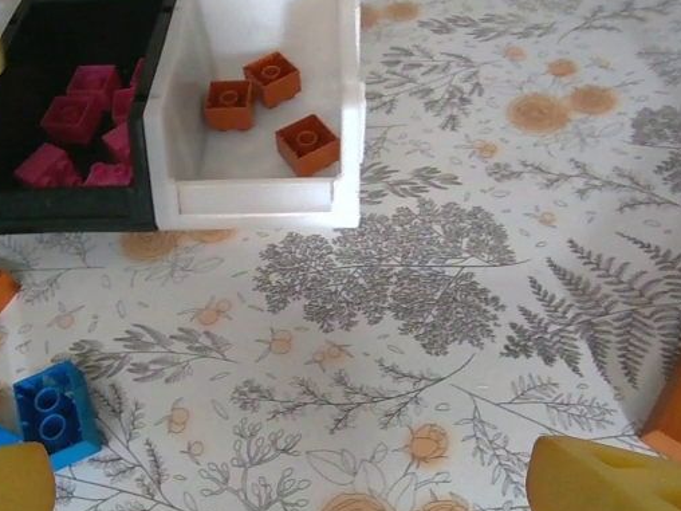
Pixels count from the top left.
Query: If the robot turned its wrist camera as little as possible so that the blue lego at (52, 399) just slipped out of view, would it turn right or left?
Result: Right
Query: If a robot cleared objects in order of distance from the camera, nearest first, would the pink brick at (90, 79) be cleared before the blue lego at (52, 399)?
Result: No
